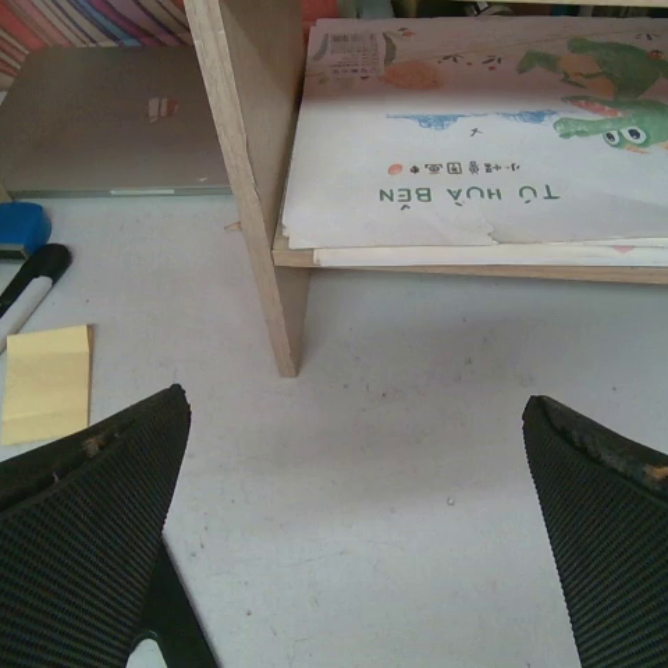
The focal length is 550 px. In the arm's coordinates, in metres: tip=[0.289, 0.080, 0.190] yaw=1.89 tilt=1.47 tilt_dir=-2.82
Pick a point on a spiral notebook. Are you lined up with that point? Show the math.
Spiral notebook: pixel (553, 132)
Where the gripper would land if lowered vertically: (363, 559)
Gap right in the image ≈ 0.098 m
Gap up in the image ≈ 0.176 m
Image right, in the arm's axes = (cos(yaw), sin(yaw)) = (cos(1.89), sin(1.89)) = (-0.314, 0.949)
Image up, in the arm's axes = (-sin(yaw), cos(yaw)) = (-0.949, -0.314)
Move = gap right * image right + gap up * image up = 0.098 * (-0.314, 0.949) + 0.176 * (-0.949, -0.314) = (-0.198, 0.038) m
New position = tip + move = (0.289, 0.080) + (-0.198, 0.038) = (0.091, 0.118) m
Length of the move = sqrt((-0.198)^2 + 0.038^2) = 0.202 m
Lined up (within 0.02 m)? 0.202 >= 0.02, so no
